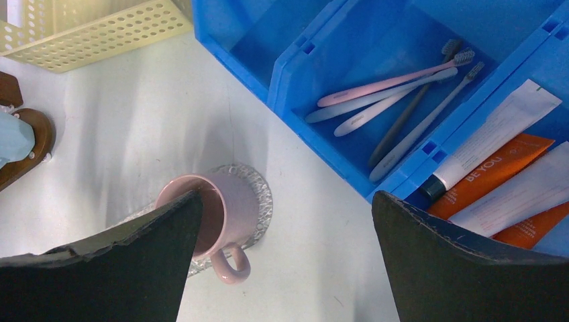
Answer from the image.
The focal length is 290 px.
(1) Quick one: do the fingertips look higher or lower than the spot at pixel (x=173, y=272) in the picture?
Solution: Higher.
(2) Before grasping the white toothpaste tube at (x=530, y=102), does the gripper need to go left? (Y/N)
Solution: N.
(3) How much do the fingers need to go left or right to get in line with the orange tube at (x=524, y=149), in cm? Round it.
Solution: right 24
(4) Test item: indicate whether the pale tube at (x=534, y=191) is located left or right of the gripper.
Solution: right
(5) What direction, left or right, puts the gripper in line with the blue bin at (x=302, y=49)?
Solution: right
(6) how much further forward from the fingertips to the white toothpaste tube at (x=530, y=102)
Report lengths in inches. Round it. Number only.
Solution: 6
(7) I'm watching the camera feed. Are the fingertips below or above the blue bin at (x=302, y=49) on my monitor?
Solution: Below.
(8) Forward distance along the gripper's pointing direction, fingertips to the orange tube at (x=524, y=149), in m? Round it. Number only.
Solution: 0.11
